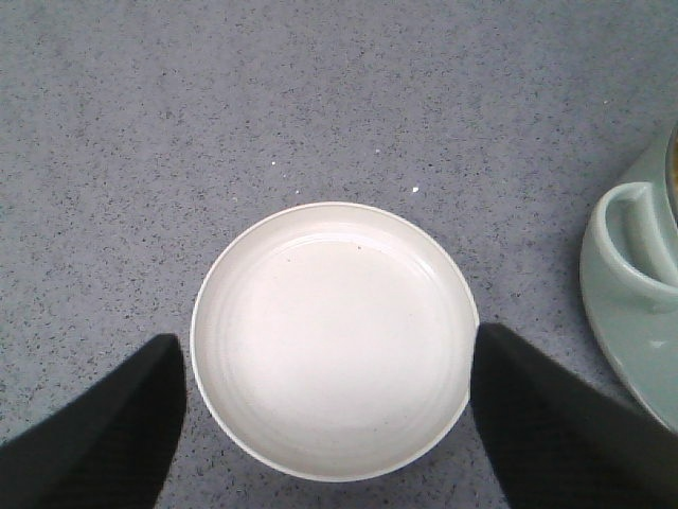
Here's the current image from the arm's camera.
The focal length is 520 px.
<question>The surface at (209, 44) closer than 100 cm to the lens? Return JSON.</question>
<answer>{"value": true}</answer>
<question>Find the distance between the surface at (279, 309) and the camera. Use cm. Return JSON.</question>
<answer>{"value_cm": 38.1}</answer>
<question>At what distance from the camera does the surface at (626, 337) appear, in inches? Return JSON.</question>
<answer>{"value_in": 12.7}</answer>
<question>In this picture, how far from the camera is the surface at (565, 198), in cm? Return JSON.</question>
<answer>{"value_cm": 44.2}</answer>
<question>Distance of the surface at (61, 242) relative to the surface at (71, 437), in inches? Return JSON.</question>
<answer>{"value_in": 15.2}</answer>
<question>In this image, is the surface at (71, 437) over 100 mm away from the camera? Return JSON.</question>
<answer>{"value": false}</answer>
